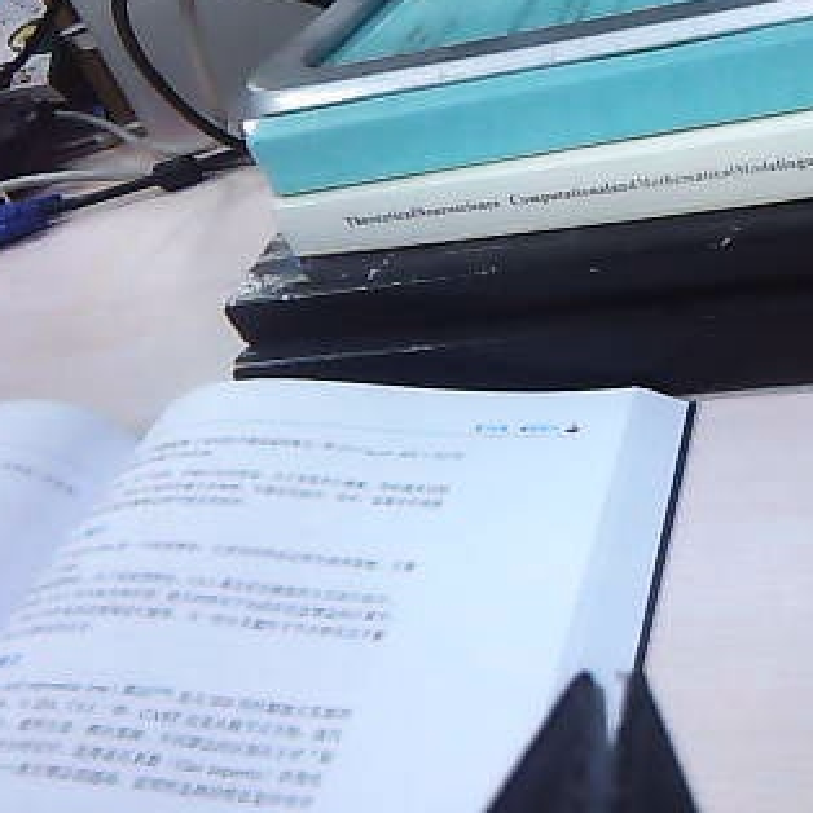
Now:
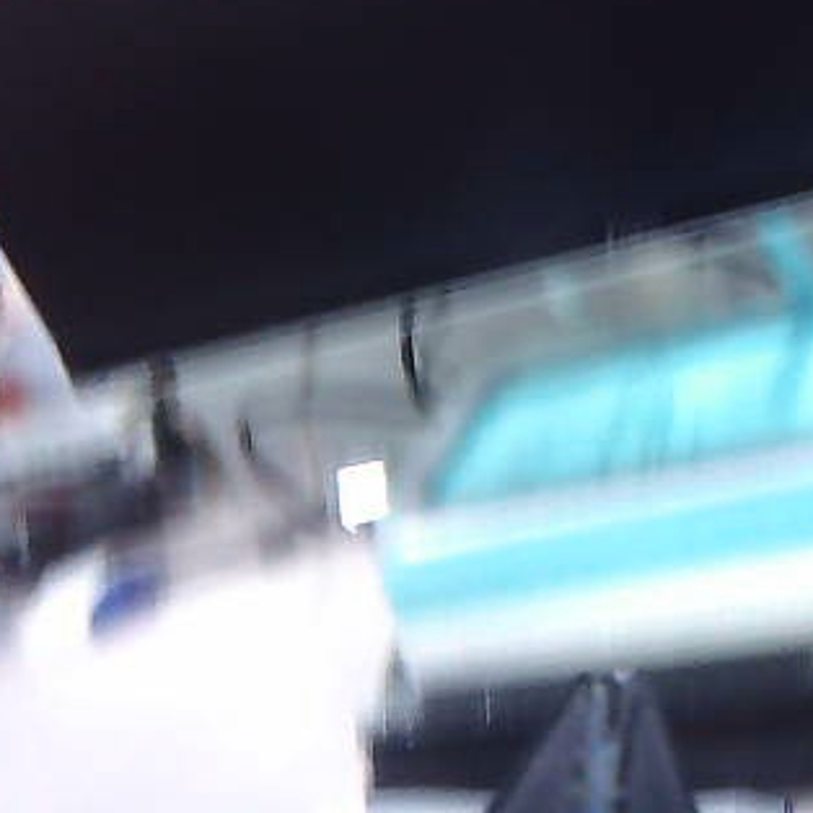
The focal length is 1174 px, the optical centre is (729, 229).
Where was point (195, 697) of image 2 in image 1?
[78, 301]
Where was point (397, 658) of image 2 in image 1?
[276, 238]
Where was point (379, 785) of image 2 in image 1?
[254, 358]
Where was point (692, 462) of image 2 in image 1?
[611, 24]
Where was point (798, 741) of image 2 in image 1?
[710, 313]
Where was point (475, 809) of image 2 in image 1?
[355, 377]
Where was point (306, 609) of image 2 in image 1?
[204, 226]
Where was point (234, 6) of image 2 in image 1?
out of view
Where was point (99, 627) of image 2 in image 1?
out of view
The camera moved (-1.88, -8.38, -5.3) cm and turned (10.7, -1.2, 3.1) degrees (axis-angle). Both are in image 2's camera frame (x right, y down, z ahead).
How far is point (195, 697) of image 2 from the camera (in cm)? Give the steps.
Same point in image 1: (78, 301)
Lens distortion: small
With the camera's turn undone = (78, 301) rotated by (-10.7, 1.2, -3.1) degrees = (100, 560)
Disparity in y = 560 - 697 = -137 px
Pixels from centre = 560 - 229 = 331 px
Depth = (focal length * move down - pixels from centre * move ahead) / disparity = (1174 * (-8.38) - 331 * (-5.3)) / (-137) = (-9838.12 - (-1754.3)) / (-137) = -8083.82 / (-137) = 59.0 cm
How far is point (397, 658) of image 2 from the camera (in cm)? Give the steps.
Same point in image 1: (276, 238)
Lens distortion: small
With the camera's turn undone = (276, 238) rotated by (-10.7, 1.2, -3.1) degrees = (302, 484)
Disparity in y = 484 - 658 = -174 px
Pixels from centre = 484 - 229 = 255 px
Depth = (focal length * move down - pixels from centre * move ahead) / disparity = (1174 * (-8.38) - 255 * (-5.3)) / (-174) = (-9838.12 - (-1351.5)) / (-174) = -8486.62 / (-174) = 48.8 cm
